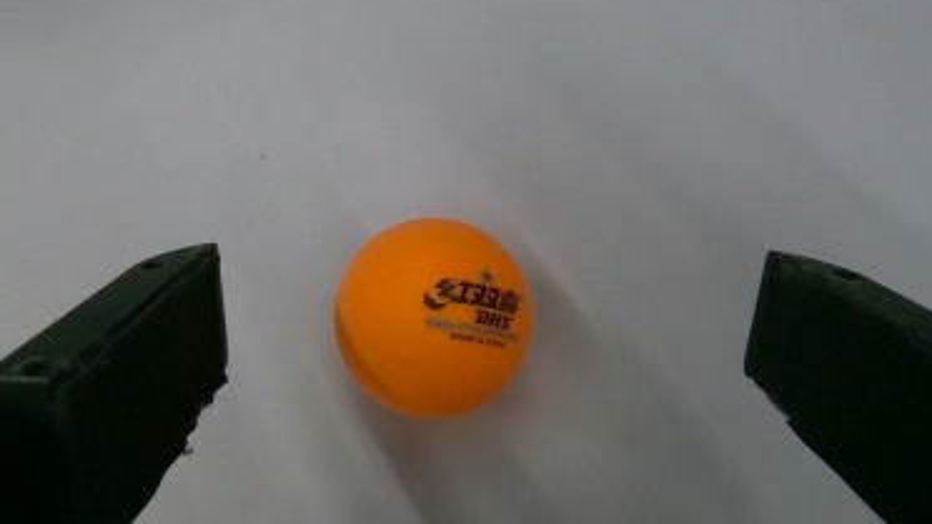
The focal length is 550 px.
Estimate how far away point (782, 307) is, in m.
0.080
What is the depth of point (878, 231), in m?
0.134
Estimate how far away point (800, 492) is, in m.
0.113
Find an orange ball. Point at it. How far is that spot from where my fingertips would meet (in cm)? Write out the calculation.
Where the fingertips would meet: at (473, 254), depth ≈ 11.2 cm
Orange ball: at (432, 304), depth ≈ 9.6 cm
Ahead = object depth - fingertip depth = 9.6 - 11.2 = -1.6 cm
Right of the fingertips ≈ -0.8 cm
Down from the fingertips ≈ 0.8 cm
Distance = √(ahead² + right² + down²) = √((-1.6)² + (-0.8)² + 0.8²) = 2.0 cm
